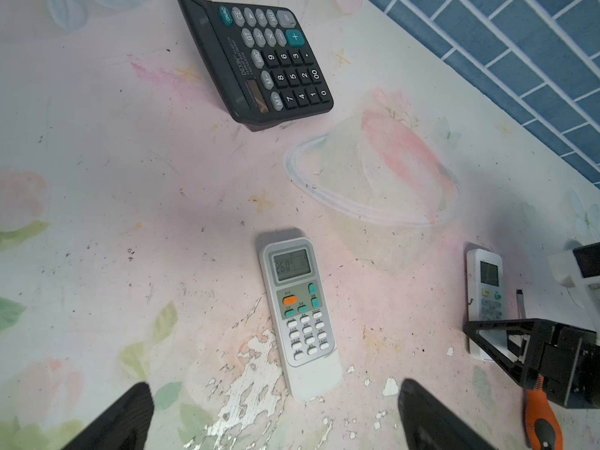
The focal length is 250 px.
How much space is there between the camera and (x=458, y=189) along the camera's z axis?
39.8 centimetres

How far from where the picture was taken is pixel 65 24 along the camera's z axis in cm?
21.0

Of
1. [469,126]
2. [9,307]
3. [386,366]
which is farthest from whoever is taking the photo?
[469,126]

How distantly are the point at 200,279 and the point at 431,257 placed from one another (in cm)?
28.9

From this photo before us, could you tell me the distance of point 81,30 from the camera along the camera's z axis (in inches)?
8.44

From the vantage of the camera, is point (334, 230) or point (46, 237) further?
point (334, 230)

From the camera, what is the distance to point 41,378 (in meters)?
0.15

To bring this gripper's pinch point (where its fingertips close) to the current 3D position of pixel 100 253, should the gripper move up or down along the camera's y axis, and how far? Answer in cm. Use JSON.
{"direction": "up", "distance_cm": 3.7}

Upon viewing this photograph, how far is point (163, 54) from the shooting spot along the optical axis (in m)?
0.24

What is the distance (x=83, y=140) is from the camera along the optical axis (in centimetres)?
19.5

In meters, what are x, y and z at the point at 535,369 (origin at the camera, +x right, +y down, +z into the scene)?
(0.227, 0.131, 0.261)

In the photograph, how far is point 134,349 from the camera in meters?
0.18

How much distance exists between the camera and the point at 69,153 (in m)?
0.19

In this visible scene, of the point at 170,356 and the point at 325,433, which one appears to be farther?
the point at 325,433

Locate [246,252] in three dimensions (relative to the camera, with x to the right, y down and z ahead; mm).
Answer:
(-52, 26, 235)

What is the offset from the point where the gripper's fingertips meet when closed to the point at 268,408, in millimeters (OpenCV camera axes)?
(-17, 96, 125)

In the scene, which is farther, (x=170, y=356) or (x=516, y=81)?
(x=516, y=81)

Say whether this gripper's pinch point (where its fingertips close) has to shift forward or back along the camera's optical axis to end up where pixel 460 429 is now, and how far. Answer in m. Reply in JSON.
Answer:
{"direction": "back", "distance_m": 0.019}

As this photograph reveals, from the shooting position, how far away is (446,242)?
0.36 meters

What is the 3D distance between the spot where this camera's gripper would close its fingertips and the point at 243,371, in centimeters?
14.3

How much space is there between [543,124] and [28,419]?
0.81 meters

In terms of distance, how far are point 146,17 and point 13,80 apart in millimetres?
125

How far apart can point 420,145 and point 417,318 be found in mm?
220

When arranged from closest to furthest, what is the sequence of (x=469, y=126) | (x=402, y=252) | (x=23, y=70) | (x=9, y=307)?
(x=9, y=307)
(x=23, y=70)
(x=402, y=252)
(x=469, y=126)

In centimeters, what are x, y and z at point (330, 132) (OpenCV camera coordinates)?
(3.4, -10.1, 31.4)

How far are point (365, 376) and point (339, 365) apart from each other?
48 millimetres

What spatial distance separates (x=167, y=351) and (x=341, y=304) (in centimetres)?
17.3
